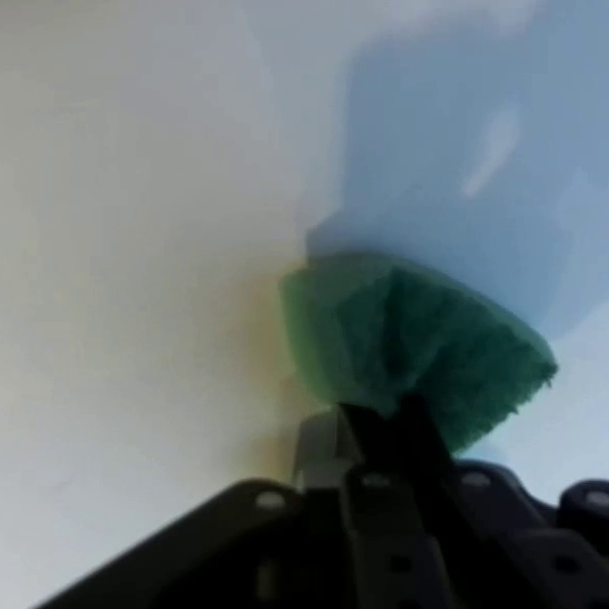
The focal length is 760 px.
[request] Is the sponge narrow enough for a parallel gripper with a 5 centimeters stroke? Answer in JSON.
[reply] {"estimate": true}
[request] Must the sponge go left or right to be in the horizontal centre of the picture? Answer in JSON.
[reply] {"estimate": "left"}
